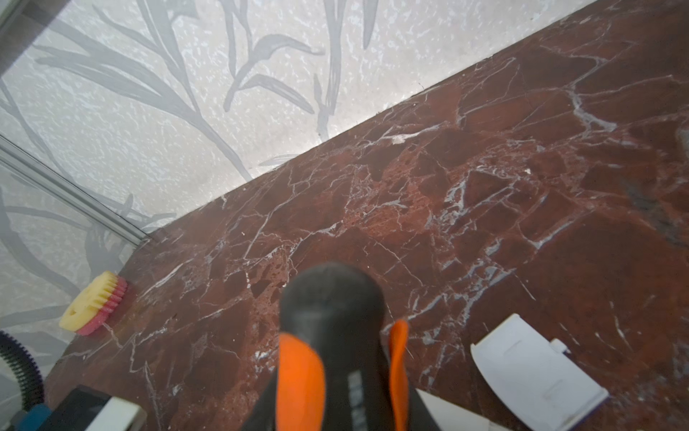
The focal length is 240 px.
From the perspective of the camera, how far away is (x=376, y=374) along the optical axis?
2.54 inches

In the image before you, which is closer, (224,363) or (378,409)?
(378,409)

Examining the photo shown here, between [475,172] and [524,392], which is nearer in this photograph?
[524,392]

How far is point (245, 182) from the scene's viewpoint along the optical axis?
574 millimetres

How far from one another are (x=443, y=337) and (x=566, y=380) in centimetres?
6.3

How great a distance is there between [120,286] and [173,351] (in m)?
0.279

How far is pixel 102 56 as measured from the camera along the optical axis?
412mm

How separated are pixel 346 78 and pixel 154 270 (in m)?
0.500

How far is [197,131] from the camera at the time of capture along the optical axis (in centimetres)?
49.8

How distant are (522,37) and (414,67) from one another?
0.526 feet

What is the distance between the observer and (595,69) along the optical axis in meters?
0.254

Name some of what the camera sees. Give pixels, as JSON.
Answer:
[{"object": "orange-and-black screwdriver", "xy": [332, 336]}]

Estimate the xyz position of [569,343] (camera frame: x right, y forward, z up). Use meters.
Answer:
(0.135, 0.140, -0.068)

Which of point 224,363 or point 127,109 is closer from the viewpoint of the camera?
point 224,363

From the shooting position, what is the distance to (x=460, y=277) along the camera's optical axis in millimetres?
191

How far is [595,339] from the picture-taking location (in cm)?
13.6

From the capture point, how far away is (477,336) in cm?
16.3

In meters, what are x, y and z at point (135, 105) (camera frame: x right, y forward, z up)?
(-0.383, 0.464, 0.201)
